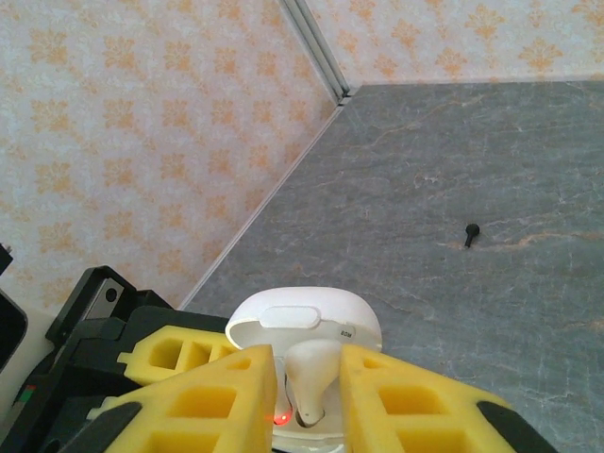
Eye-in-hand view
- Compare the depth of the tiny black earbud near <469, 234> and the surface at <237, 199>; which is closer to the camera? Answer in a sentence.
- In the depth comparison of the tiny black earbud near <469, 234> and the surface at <237, 199>, the closer one is the tiny black earbud near <469, 234>.
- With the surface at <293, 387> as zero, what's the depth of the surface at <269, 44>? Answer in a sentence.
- Relative to the camera, the surface at <269, 44> is deeper than the surface at <293, 387> by 64.6 cm.
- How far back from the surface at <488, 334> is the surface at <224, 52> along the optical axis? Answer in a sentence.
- Measured from the camera, the surface at <224, 52> sits behind the surface at <488, 334> by 30.4 cm.
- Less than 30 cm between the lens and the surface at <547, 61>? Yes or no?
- No
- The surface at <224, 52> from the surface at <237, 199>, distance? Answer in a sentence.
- As the crow flies, the surface at <224, 52> to the surface at <237, 199> is 28.8 cm.
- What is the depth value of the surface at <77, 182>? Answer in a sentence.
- From the viewpoint of this photo, the surface at <77, 182> is 58.8 cm away.
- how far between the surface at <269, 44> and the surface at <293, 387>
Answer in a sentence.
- The actual distance between the surface at <269, 44> and the surface at <293, 387> is close to 76.7 cm.
